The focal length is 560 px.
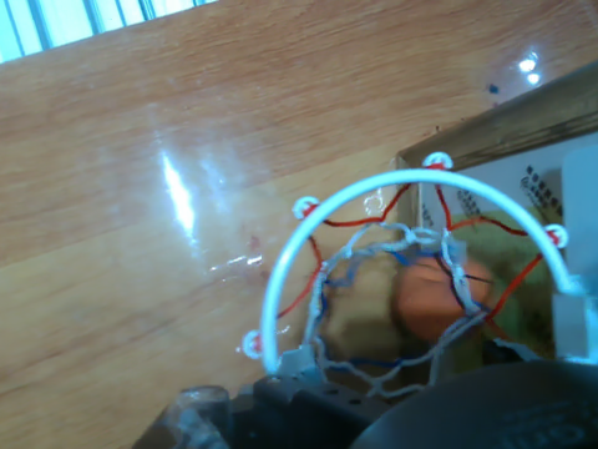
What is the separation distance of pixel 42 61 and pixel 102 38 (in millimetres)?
54

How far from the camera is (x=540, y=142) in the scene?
12.19 inches

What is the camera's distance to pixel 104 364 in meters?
0.479

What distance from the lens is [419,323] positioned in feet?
1.504

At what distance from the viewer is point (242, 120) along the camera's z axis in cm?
49.8

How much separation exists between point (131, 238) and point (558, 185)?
1.111ft

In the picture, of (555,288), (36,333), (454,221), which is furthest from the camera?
(36,333)

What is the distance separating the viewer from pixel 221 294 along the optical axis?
490 mm

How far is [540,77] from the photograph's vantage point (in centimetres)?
52.2

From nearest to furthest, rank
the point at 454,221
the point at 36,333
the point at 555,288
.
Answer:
the point at 555,288 → the point at 454,221 → the point at 36,333

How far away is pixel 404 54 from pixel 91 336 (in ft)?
1.211

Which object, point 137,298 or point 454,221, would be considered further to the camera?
point 137,298

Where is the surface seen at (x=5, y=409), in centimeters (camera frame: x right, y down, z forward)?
(-24.4, 15.4, 47.1)

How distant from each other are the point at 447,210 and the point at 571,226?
156mm

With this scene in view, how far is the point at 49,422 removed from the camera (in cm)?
47.4

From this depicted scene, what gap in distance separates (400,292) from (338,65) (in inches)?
8.23

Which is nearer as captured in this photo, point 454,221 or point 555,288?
point 555,288

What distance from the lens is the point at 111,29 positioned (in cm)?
49.2

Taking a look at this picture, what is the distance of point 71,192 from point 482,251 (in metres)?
0.337

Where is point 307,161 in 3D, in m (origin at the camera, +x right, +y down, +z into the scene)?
(0.007, -0.056, 0.501)

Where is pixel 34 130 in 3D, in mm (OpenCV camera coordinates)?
(-225, -80, 483)

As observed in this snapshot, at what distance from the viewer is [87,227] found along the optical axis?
0.483m
